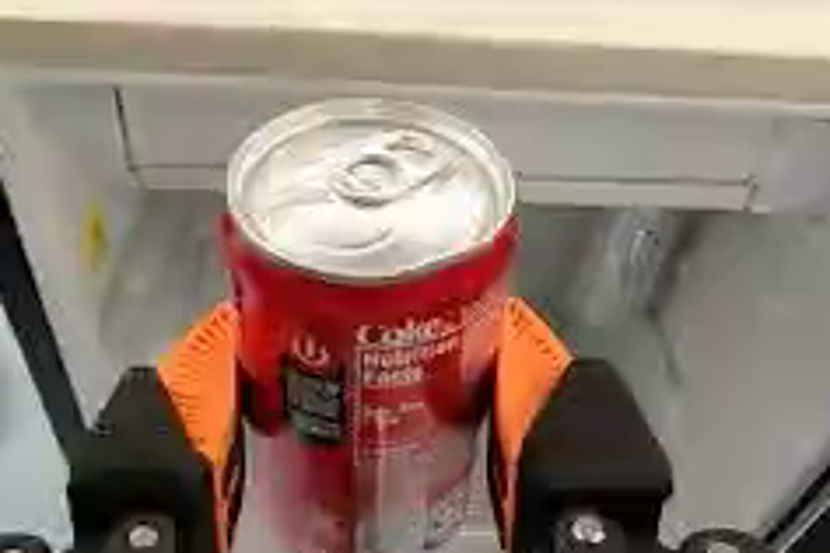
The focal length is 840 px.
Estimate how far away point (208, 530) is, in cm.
13.8
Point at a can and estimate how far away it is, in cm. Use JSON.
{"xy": [369, 208], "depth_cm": 14.4}
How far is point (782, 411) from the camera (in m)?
0.494
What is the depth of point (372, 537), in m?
0.179
